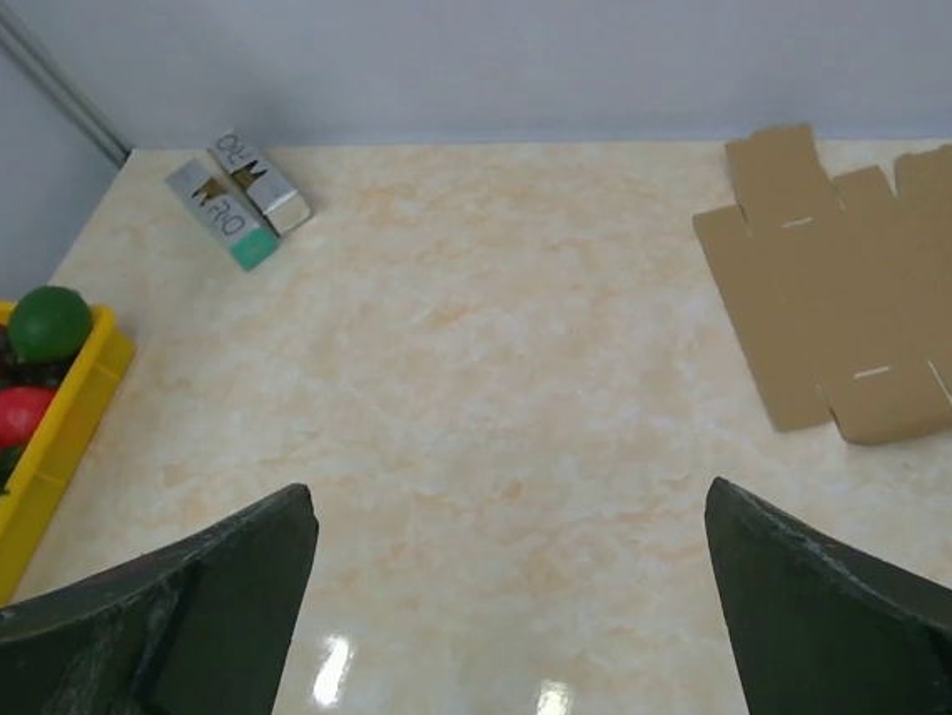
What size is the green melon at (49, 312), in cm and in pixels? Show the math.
Real size ≈ 7.7 cm
Endpoints: (49, 286), (49, 361)
Apparent size = 361 - 286 = 75 px
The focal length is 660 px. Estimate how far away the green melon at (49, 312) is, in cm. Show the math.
Distance from the camera = focal length × real size / apparent size = 660 × 7.7 / 75 = 67.8 cm
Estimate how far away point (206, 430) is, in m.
0.668
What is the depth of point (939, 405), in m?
0.527
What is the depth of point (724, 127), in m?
0.712
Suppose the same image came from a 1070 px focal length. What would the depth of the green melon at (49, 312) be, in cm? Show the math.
Distance from the camera = focal length × real size / apparent size = 1070 × 7.7 / 75 = 109.9 cm
